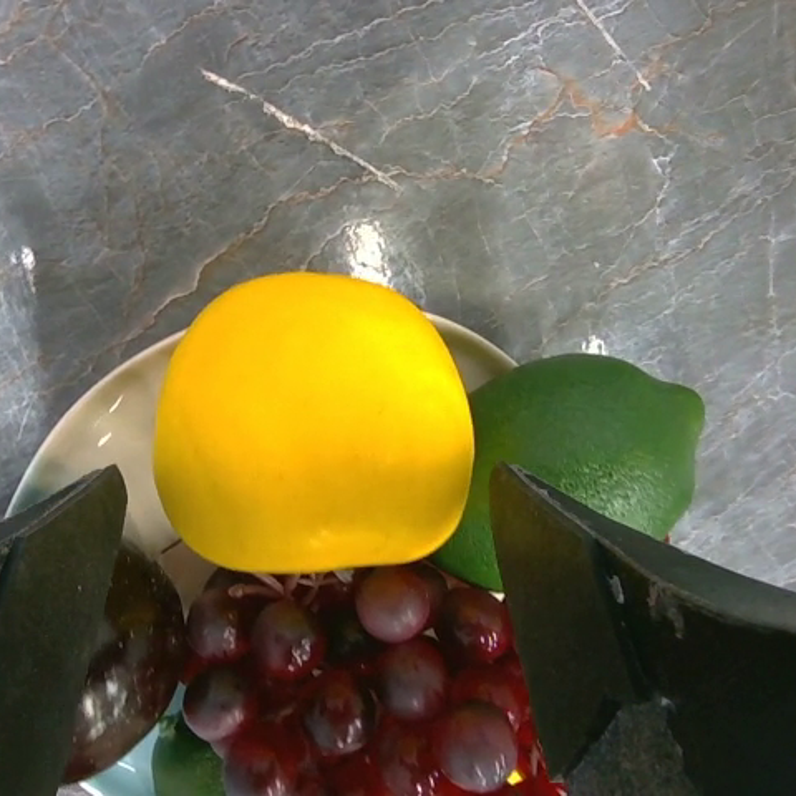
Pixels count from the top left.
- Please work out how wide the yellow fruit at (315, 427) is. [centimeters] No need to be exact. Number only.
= 7
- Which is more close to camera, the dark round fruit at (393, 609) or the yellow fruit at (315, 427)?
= yellow fruit
